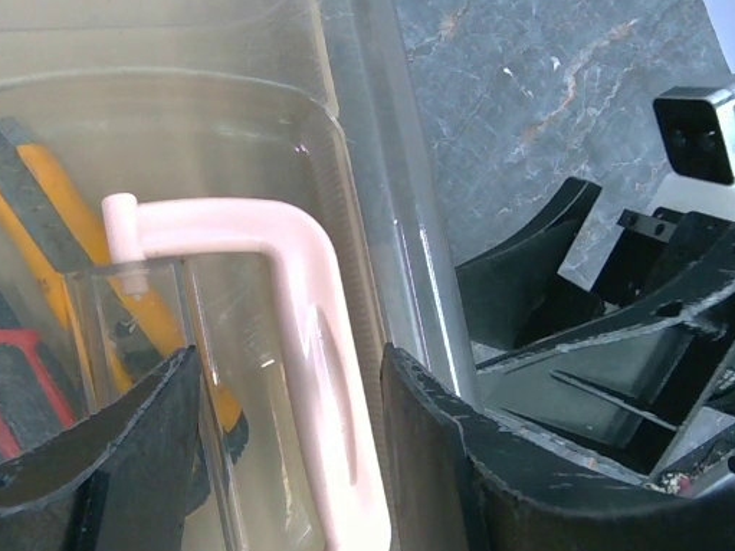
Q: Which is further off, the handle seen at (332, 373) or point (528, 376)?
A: Point (528, 376), I'd say.
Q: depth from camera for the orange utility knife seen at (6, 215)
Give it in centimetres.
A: Close to 18.2 centimetres.
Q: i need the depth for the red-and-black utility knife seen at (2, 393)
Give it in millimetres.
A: About 175 millimetres from the camera.
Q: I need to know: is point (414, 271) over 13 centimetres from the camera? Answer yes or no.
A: Yes
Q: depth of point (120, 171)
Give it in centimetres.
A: About 21.3 centimetres from the camera.
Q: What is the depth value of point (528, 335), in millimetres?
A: Estimated at 342 millimetres.
